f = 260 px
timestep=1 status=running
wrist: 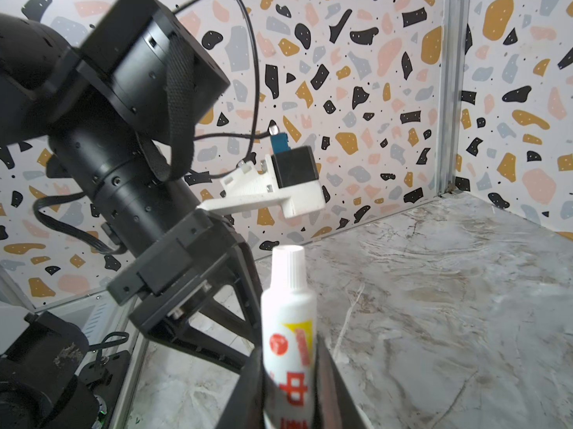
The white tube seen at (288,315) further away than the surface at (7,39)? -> No
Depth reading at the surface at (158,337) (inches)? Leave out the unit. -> 5.8
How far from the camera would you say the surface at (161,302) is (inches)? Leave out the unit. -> 5.6
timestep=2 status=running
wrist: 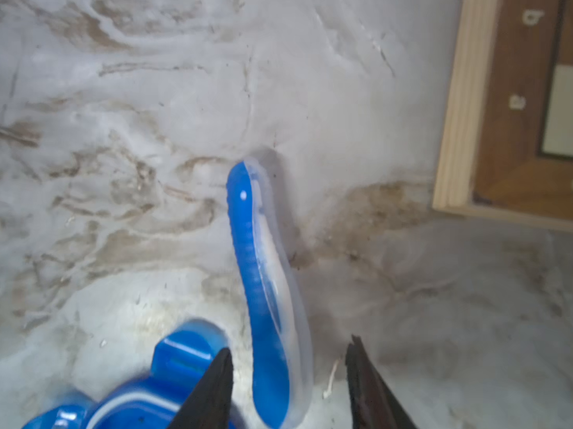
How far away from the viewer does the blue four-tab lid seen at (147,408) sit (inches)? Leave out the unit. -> 4.7
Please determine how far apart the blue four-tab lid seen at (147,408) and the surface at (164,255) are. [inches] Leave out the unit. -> 2.5
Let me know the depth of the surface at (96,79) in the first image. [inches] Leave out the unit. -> 5.9
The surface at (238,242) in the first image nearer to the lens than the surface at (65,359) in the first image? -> Yes
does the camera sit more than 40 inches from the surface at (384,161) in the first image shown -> No
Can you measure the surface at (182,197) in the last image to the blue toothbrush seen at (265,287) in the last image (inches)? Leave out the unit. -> 2.3
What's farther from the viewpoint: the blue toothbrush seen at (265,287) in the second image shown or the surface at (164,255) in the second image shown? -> surface at (164,255) in the second image shown
